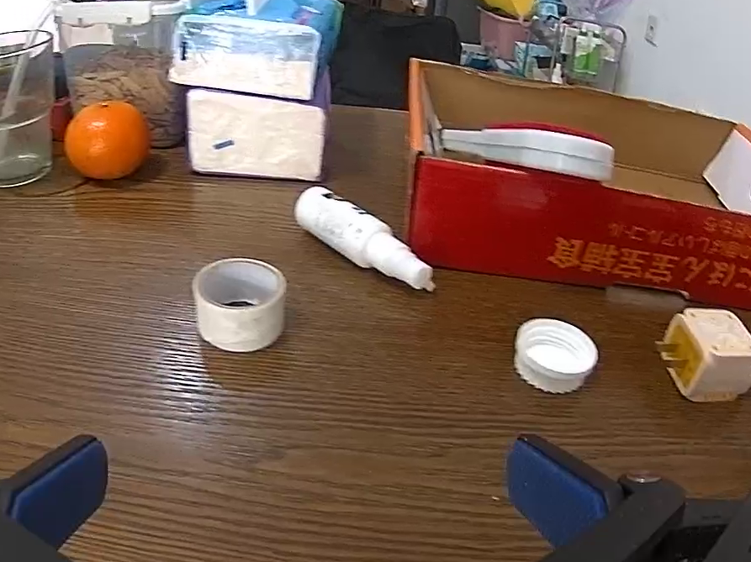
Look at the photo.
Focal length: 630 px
The horizontal direction the tape roll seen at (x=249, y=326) must move in the image to reach the orange seen at (x=108, y=133) is left.
Since the tape roll won't move, the cardboard box seen at (x=679, y=220) must go to the left in the image to meet it.
